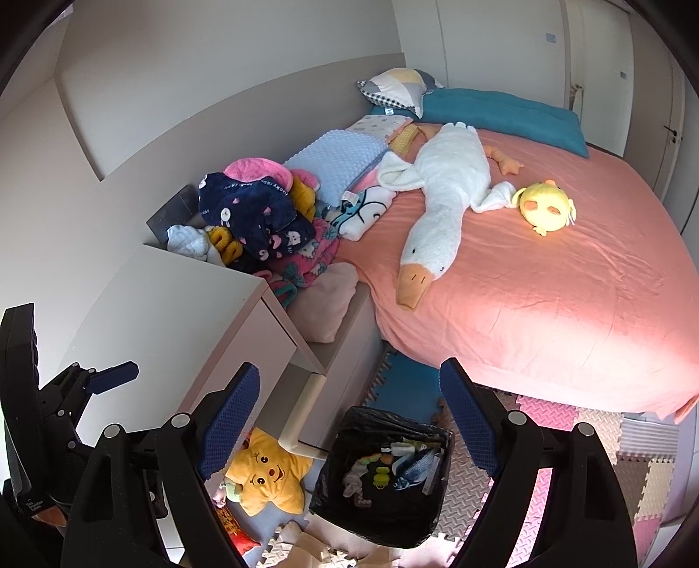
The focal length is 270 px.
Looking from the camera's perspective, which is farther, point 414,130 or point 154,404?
point 414,130

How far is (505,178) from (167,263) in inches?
44.74

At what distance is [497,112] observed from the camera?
3.654 feet

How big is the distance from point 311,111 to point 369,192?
0.589 meters

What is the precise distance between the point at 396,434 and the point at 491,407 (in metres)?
0.811

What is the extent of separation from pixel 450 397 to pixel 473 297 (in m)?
0.589

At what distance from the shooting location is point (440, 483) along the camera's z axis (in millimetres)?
567

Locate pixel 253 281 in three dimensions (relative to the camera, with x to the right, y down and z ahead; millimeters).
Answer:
(-133, -17, 358)

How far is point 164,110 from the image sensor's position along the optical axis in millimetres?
476

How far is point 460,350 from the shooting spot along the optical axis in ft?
2.441

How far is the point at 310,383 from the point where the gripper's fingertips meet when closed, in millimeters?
493

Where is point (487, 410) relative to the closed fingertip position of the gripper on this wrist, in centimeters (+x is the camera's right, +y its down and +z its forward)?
(4.5, 0.3, -5.3)

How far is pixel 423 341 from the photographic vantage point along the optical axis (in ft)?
2.604

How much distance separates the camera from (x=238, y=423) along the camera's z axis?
0.089 meters

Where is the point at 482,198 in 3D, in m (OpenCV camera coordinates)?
(0.430, -0.307, 0.756)

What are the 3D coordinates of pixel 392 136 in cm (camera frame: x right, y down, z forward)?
(20.5, -74.7, 111.3)

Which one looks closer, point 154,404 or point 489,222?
point 154,404

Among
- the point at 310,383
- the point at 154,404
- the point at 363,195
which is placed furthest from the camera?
the point at 363,195

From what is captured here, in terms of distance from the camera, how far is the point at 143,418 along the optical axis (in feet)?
0.816

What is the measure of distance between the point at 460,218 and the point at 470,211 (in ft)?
0.480

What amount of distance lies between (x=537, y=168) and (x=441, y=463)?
1.235 m

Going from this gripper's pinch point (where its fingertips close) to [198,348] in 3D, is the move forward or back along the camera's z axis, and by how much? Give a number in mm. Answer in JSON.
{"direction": "forward", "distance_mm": 175}

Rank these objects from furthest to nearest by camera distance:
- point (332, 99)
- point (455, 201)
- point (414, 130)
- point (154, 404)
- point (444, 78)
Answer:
point (444, 78) > point (414, 130) > point (332, 99) > point (455, 201) > point (154, 404)

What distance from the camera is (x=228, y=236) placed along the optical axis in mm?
565

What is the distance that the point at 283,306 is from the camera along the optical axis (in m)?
0.636

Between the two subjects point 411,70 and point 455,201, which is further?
point 411,70

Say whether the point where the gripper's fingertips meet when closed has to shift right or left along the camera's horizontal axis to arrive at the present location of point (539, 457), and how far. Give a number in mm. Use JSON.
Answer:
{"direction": "right", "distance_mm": 54}
